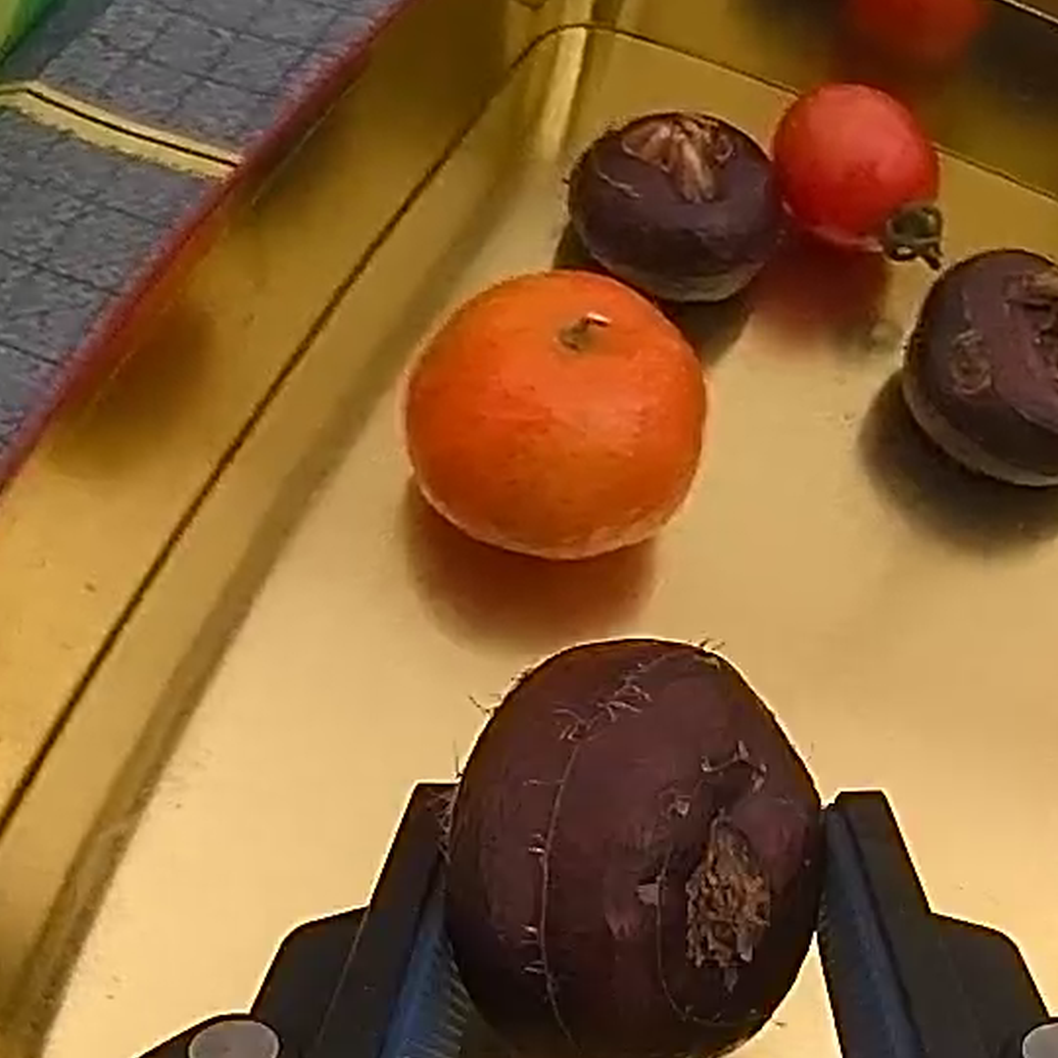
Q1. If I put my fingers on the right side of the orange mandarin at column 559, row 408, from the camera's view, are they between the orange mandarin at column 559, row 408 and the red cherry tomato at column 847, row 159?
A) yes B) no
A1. A) yes

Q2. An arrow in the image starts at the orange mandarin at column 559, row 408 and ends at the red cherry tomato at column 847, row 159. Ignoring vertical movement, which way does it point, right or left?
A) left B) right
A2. B) right

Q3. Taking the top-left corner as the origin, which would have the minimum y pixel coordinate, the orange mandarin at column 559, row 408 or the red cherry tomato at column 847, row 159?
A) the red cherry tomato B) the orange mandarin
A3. A) the red cherry tomato

